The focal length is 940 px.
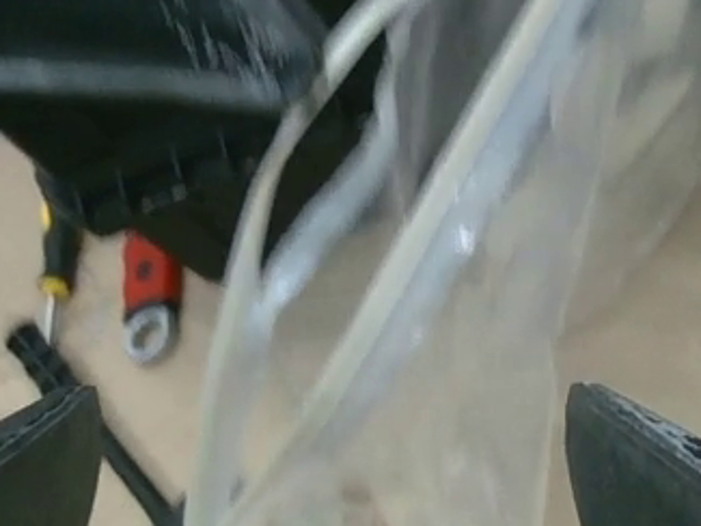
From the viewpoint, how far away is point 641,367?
38.9cm

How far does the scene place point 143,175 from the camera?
0.418 meters

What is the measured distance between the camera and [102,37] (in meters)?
0.179

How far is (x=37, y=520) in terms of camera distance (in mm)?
117

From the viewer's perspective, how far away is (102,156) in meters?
0.417

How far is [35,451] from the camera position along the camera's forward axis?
116 mm

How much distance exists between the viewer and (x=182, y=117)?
0.400m

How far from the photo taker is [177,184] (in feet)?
1.356

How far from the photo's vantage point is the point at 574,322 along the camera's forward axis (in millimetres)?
412

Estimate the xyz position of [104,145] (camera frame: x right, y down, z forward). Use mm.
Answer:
(-110, -53, 413)

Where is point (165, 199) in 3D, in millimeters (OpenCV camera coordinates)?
(-83, -29, 417)

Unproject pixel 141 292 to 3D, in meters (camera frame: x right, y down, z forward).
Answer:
(-0.120, 0.016, 0.537)
